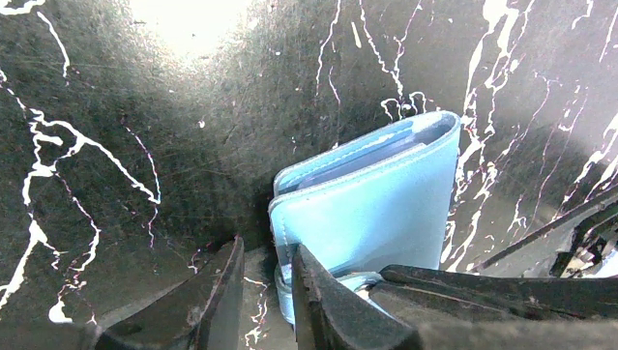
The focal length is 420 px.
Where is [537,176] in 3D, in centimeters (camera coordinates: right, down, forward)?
(13.3, 0.1, 25.6)

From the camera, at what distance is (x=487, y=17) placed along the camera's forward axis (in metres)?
0.157

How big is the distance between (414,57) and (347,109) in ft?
0.096

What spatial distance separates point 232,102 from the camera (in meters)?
0.116

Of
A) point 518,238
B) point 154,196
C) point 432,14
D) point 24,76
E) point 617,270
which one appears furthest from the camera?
point 617,270

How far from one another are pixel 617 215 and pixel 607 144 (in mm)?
123

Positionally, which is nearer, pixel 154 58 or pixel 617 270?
pixel 154 58

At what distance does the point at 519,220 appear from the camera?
28.0 cm

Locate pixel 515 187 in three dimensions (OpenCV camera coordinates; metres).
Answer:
(0.116, 0.007, 0.247)

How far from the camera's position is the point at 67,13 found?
0.083 meters

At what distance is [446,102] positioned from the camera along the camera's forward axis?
0.169 meters

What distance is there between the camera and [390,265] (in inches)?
6.56

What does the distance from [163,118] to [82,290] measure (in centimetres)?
6.0

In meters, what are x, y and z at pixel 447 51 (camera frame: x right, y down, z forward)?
(0.048, -0.043, 0.154)

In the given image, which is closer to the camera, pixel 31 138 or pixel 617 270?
pixel 31 138

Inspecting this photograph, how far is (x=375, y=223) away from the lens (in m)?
0.154

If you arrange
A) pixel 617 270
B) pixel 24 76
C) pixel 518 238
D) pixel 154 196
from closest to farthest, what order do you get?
pixel 24 76, pixel 154 196, pixel 518 238, pixel 617 270

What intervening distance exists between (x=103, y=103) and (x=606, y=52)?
0.234 metres

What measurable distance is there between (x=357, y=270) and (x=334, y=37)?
0.090 m

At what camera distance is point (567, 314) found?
0.405 ft

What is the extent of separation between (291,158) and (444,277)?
68mm

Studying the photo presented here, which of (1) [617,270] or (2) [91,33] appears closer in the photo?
(2) [91,33]

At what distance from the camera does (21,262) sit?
0.340ft
